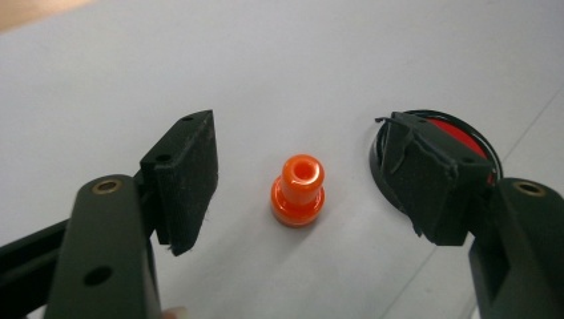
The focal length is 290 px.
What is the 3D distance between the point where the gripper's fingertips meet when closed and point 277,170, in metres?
0.055

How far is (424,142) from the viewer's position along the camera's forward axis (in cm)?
8.9

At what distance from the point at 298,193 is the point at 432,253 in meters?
0.075

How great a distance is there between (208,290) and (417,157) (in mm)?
102

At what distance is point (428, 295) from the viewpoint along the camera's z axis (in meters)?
0.130

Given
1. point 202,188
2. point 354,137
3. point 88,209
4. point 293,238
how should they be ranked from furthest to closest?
point 354,137 → point 293,238 → point 202,188 → point 88,209

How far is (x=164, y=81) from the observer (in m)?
0.192

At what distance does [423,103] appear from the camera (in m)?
0.193

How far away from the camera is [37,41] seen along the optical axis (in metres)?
0.206

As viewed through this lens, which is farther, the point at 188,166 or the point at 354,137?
the point at 354,137

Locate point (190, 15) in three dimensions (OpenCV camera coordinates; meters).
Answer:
(-0.073, -0.116, 0.231)

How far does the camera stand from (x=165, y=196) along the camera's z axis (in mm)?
76

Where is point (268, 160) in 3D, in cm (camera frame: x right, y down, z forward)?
(-0.8, 0.0, 16.4)

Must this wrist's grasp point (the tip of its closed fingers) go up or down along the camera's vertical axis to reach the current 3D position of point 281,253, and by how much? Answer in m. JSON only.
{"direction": "down", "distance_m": 0.049}

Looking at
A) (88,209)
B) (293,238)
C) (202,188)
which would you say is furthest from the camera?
(293,238)

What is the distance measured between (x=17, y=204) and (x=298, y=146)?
147 millimetres

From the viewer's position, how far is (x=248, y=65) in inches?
8.02

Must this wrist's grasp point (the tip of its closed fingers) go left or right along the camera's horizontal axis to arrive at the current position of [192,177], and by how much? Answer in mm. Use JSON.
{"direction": "left", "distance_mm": 31}

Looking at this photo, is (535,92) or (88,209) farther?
(535,92)

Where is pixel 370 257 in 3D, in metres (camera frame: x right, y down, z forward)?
(0.042, 0.047, 0.138)

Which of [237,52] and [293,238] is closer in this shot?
[293,238]

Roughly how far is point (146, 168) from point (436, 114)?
162 mm

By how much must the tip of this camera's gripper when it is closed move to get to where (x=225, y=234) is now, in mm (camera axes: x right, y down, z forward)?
(-32, 41, 33)

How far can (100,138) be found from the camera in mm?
166

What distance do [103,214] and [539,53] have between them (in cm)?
30.9

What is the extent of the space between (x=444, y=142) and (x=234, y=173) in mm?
104

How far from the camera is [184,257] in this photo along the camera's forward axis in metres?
0.134
